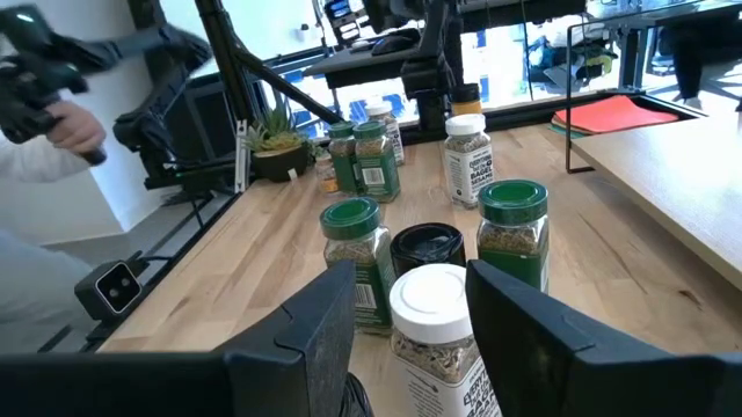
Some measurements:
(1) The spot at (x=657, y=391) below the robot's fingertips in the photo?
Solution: Yes.
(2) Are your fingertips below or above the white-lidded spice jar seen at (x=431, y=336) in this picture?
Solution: Above.
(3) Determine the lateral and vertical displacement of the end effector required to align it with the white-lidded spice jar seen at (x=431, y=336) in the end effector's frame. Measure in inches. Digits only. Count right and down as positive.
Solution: 0.5, 2.1
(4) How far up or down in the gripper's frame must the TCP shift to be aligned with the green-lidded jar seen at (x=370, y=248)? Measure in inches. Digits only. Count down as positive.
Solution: 2.4
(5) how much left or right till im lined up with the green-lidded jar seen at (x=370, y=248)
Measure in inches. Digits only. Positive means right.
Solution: -0.6
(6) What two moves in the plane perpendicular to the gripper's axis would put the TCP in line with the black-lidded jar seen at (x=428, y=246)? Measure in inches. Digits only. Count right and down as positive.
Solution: 0.8, 1.8
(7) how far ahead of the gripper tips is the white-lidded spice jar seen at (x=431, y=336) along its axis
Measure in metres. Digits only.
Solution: 0.037
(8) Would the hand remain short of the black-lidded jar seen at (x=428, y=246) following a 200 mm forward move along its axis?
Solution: No.
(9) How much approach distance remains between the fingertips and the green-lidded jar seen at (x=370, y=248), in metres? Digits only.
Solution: 0.143
